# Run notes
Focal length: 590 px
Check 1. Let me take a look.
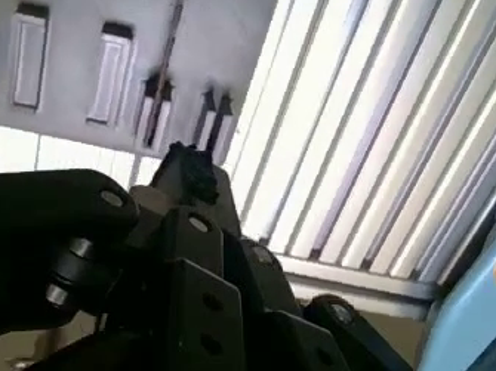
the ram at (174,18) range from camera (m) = 0.32
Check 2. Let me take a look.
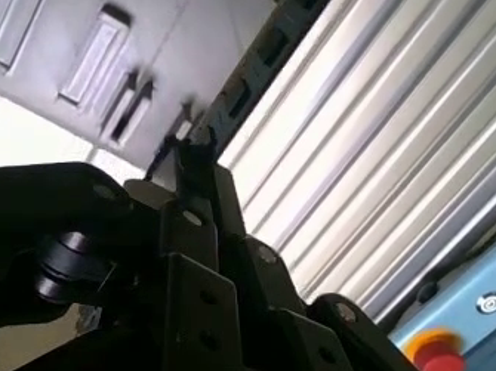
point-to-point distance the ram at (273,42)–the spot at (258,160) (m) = 0.22
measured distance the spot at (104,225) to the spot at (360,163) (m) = 0.29
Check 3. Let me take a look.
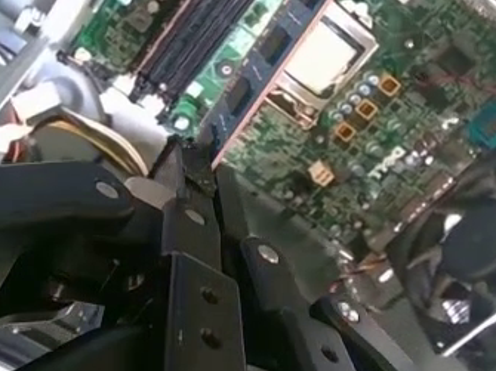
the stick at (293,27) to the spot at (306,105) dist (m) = 0.20
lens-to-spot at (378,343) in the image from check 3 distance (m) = 0.11
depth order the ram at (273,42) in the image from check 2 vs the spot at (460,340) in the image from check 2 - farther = spot at (460,340) in the image from check 2
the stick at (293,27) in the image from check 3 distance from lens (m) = 0.17
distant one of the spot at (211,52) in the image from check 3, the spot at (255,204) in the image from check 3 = spot at (255,204) in the image from check 3
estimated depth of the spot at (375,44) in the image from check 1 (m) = 0.35
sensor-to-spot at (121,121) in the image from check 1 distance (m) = 0.35
